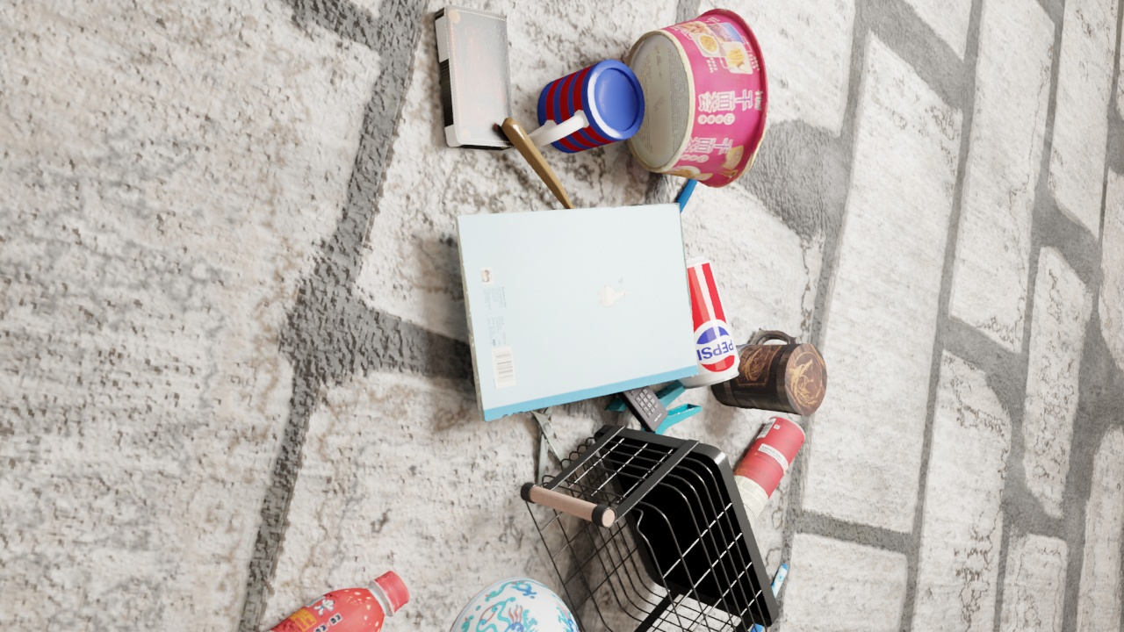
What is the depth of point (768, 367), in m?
0.898
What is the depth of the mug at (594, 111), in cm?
77.6
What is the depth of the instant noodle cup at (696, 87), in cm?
81.5
